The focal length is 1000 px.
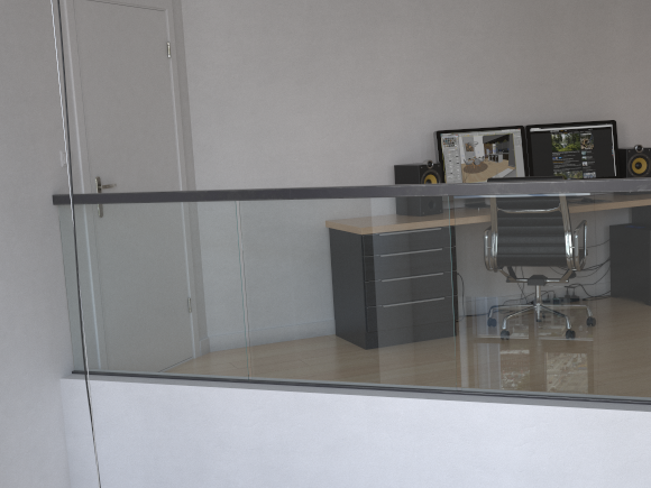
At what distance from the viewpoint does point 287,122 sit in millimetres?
6290

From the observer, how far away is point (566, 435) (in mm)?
3947

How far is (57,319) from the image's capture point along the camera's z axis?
4.95m

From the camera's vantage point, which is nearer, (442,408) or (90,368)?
(442,408)

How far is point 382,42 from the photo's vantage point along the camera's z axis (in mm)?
6468

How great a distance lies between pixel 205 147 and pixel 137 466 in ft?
6.92

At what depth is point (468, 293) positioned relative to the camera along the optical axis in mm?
4143

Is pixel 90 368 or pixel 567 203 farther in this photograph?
pixel 90 368

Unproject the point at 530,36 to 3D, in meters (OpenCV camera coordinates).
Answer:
(1.42, -1.43, 6.85)

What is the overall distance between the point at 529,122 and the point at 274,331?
3.15m

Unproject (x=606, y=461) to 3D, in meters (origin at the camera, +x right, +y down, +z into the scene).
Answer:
(1.12, 0.87, 3.89)

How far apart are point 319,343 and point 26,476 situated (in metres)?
1.55

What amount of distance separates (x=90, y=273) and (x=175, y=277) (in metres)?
0.49

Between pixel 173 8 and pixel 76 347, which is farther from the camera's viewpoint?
pixel 173 8

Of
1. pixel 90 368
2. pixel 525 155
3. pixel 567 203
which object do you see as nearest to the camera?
pixel 567 203

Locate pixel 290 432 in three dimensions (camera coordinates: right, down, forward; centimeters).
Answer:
(-16, 85, 446)

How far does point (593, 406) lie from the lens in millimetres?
3914

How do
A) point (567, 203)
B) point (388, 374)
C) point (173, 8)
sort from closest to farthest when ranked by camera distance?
point (567, 203) < point (388, 374) < point (173, 8)

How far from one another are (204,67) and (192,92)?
0.17 metres

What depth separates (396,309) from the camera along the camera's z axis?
4285 mm

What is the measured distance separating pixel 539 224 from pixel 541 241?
0.07 m

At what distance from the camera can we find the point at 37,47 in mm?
4837

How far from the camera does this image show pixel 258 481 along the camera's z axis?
15.0 ft
